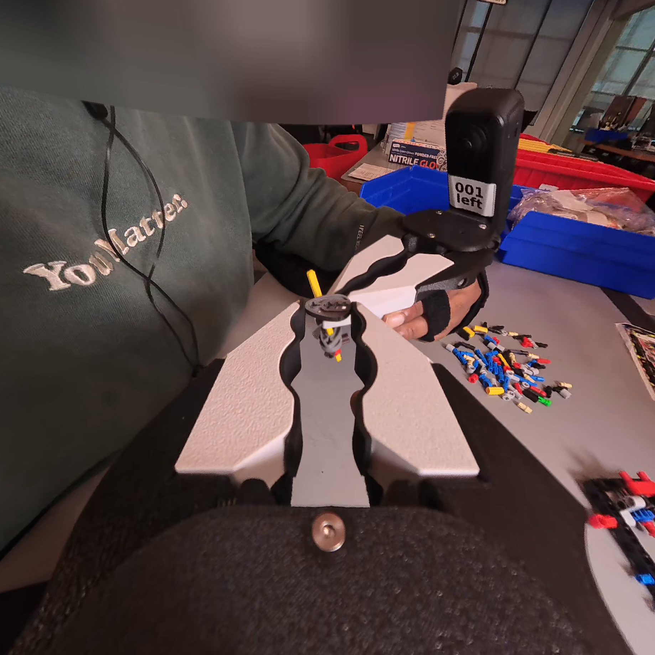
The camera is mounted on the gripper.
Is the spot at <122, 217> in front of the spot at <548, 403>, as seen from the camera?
Yes.
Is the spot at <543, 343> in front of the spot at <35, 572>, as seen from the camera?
No.
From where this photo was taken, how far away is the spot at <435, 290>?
199 mm.
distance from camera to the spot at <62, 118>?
148 mm.
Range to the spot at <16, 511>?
146 mm.
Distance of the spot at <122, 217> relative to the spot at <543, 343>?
465 mm.
